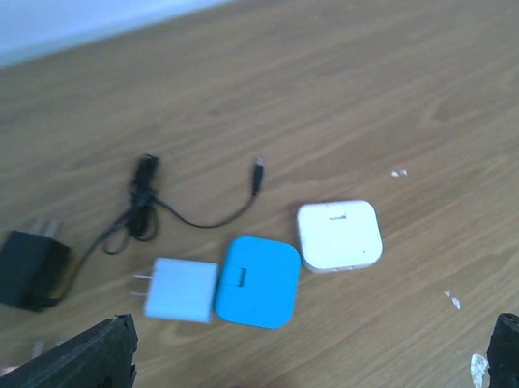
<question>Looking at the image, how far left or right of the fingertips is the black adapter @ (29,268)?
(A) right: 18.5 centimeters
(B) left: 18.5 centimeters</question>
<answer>B</answer>
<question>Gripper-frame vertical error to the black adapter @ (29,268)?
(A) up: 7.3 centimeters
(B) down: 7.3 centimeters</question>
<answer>B</answer>
